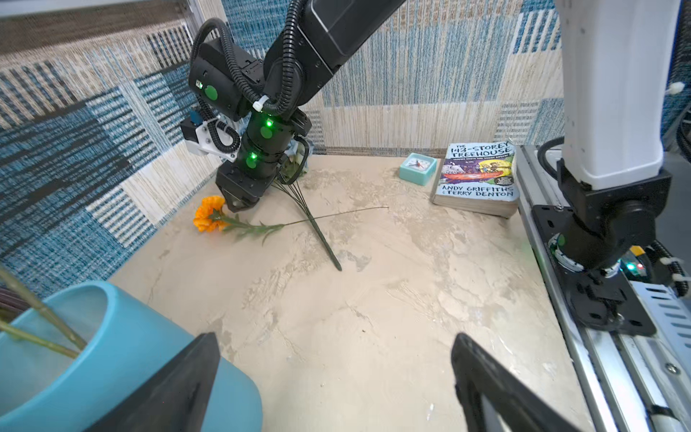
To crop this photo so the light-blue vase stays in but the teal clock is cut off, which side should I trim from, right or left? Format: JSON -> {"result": "right"}
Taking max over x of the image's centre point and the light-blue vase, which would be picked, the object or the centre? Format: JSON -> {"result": "the centre"}
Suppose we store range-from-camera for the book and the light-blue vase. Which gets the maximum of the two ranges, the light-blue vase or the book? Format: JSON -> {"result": "the book"}
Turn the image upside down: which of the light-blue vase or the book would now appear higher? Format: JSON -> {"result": "the light-blue vase"}
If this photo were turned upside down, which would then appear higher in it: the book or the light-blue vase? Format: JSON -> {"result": "the light-blue vase"}
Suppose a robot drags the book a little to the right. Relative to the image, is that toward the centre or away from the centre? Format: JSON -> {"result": "away from the centre"}
